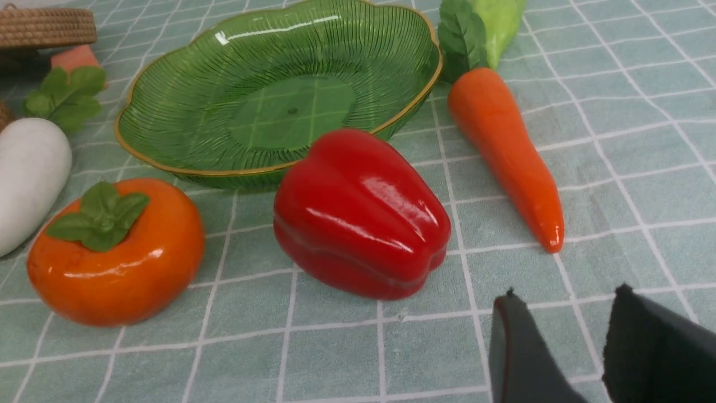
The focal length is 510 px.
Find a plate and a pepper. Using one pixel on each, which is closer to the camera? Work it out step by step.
Plate: pixel (311, 68), depth ≈ 46.4 cm
Pepper: pixel (361, 219), depth ≈ 23.8 cm
Compare the depths: 23.8 < 46.4
Answer: pepper
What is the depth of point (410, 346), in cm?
24.7
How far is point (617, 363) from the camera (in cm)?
10.4
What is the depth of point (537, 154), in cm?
30.2
